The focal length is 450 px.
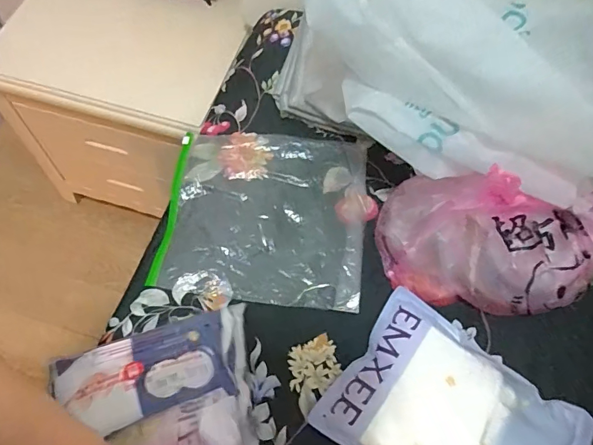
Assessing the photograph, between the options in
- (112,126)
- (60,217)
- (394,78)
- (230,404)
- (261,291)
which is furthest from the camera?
(60,217)

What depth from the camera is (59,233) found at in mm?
1225

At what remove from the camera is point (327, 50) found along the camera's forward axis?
0.588 metres

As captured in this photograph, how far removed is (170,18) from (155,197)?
404mm

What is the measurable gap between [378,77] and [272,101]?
0.883 ft

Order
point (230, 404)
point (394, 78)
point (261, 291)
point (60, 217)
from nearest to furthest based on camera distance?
1. point (230, 404)
2. point (394, 78)
3. point (261, 291)
4. point (60, 217)

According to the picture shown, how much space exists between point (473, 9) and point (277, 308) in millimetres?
396

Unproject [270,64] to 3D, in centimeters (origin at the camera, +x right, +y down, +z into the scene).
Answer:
(-4.5, -26.8, 76.7)

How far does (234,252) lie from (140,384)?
21.6cm

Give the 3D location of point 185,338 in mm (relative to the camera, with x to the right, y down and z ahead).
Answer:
(-123, 129, 494)

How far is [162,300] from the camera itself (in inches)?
22.89

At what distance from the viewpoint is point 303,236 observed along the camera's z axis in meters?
0.634

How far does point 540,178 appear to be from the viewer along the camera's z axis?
50.8cm

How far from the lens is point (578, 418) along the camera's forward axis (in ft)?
1.786

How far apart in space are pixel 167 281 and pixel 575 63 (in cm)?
56.9

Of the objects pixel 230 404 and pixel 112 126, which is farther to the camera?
pixel 112 126

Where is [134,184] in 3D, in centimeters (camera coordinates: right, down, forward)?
(-38.7, -9.0, 105.4)

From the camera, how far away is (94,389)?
1.482 feet

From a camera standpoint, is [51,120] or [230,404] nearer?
[230,404]

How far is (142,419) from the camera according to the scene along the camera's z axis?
1.421 ft

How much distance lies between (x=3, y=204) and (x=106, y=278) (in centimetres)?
36.6

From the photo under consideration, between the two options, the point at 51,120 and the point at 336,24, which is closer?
the point at 336,24

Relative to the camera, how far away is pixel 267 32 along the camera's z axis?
0.798 m
